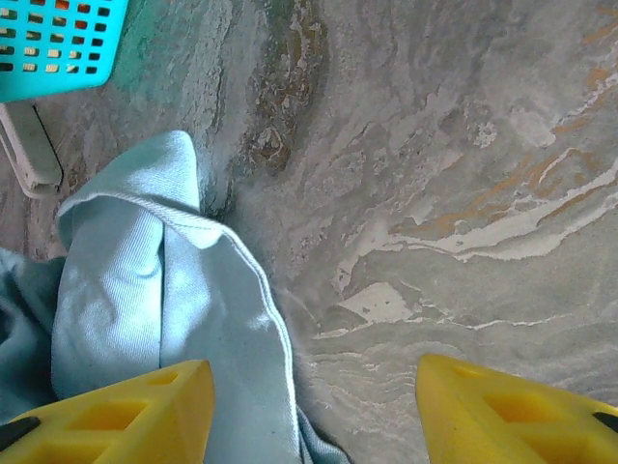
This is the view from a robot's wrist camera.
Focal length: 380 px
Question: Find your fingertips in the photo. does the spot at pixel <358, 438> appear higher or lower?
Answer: lower

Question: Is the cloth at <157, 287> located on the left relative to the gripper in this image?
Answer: yes

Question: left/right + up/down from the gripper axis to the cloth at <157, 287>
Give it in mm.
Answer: left: 104 mm and down: 71 mm

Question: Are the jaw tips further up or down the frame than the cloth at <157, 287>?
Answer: down

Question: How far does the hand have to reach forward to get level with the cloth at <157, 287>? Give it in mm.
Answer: roughly 147 mm

